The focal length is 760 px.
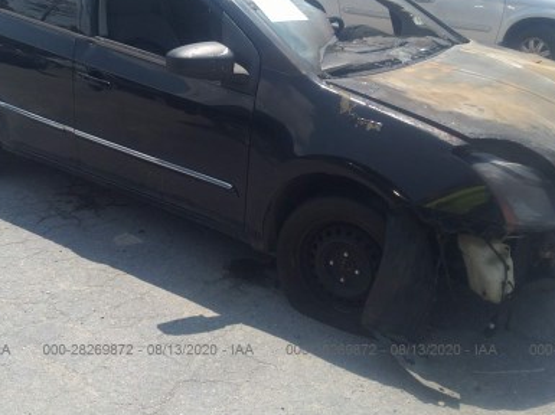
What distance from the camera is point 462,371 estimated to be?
11.4ft

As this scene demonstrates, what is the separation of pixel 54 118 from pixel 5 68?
521mm

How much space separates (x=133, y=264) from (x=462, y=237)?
6.26ft

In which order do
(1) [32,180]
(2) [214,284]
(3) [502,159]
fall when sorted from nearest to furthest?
(3) [502,159] → (2) [214,284] → (1) [32,180]

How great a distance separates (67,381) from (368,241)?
148 centimetres

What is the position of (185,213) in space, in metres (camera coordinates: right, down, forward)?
(-0.51, 0.03, 4.21)

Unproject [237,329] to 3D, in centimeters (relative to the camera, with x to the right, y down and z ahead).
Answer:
(-20, 59, 375)

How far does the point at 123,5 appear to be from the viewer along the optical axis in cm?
430

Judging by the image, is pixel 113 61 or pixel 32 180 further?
pixel 32 180

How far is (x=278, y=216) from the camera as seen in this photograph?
3842mm

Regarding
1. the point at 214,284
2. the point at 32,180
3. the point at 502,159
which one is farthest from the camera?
the point at 32,180

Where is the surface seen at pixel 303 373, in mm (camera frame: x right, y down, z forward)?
(115, 739, 3432)

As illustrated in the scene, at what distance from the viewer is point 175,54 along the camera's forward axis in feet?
11.8

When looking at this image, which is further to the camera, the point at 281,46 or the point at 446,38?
the point at 446,38

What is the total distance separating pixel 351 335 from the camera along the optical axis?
3.72 meters

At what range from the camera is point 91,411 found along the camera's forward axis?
3.15 m

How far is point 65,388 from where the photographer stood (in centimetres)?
329

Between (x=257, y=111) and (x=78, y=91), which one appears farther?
(x=78, y=91)

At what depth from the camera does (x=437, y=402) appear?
328cm

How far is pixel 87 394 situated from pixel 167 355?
420 mm

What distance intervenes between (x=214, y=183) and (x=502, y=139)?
1.48 metres

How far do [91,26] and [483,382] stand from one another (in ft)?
9.36

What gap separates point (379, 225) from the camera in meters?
3.44
